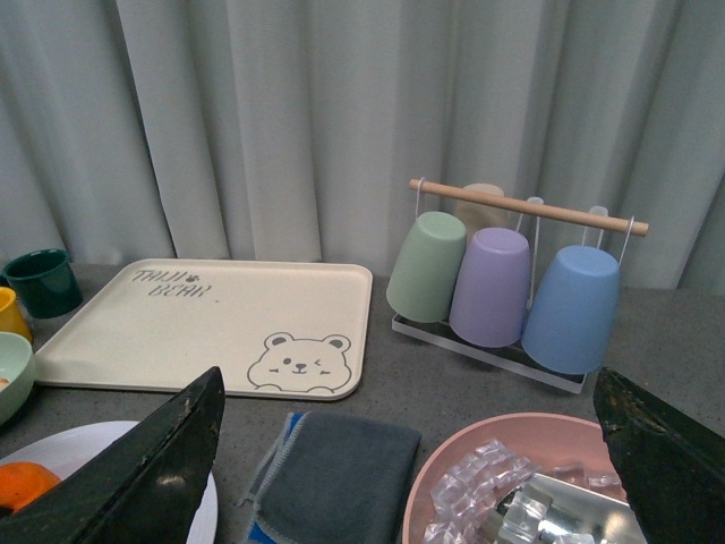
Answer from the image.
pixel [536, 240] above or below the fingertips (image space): Above.
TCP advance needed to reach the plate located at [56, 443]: 20.3 centimetres.
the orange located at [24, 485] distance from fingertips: 37.8 centimetres.
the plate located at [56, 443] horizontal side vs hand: Left.
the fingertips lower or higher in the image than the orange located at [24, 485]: Higher.
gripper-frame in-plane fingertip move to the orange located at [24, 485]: Left by 26.3 centimetres; down by 23.5 centimetres.
